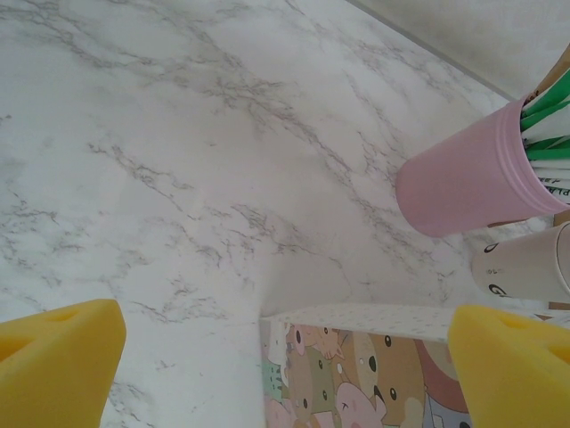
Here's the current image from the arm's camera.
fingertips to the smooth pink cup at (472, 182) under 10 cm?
nope
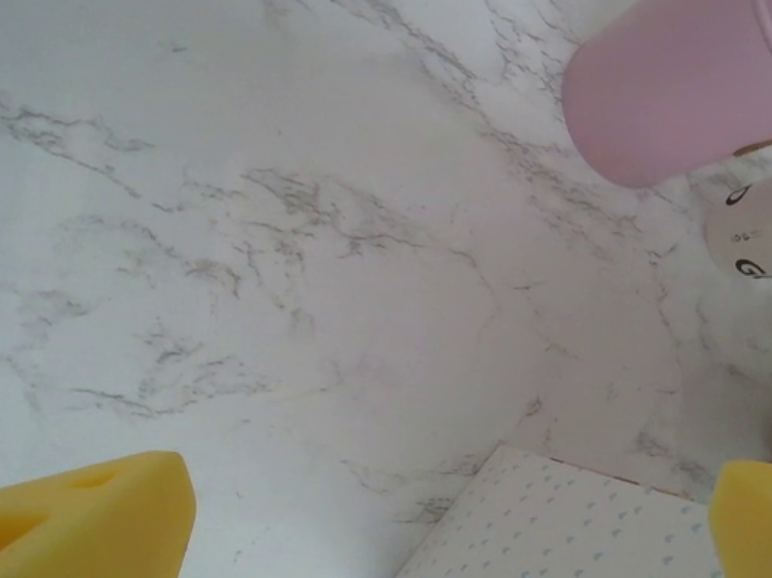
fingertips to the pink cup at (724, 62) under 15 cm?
nope
